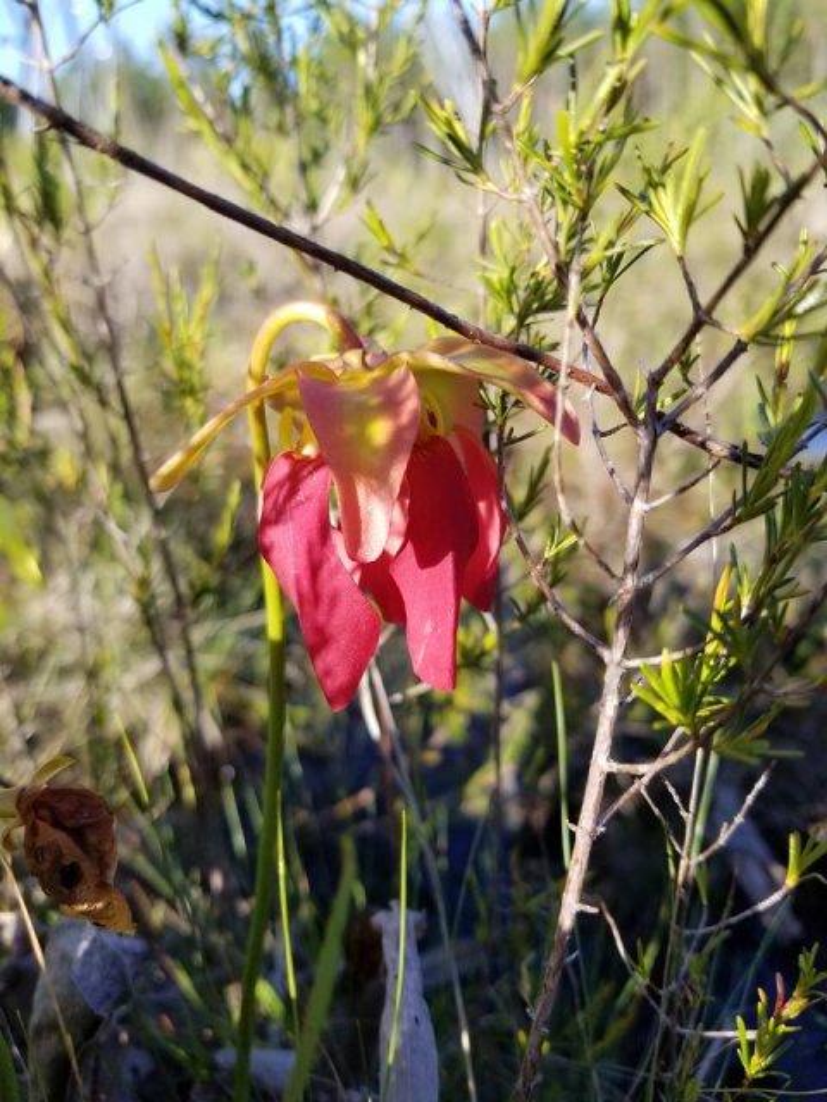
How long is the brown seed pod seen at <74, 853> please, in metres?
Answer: 0.025 metres
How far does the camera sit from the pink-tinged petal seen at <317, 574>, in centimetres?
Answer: 26.3 centimetres
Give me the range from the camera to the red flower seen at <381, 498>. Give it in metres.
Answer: 0.252 metres
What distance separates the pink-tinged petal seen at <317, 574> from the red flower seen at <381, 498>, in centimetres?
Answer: 1.9 centimetres
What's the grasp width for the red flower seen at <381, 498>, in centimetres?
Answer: 5.5 centimetres
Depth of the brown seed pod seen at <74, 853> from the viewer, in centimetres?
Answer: 26.6 centimetres
